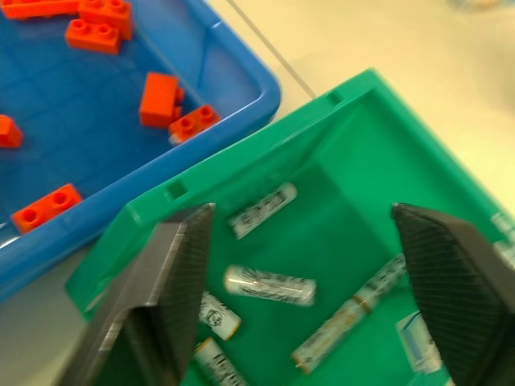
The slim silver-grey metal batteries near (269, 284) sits 19 cm from the camera.
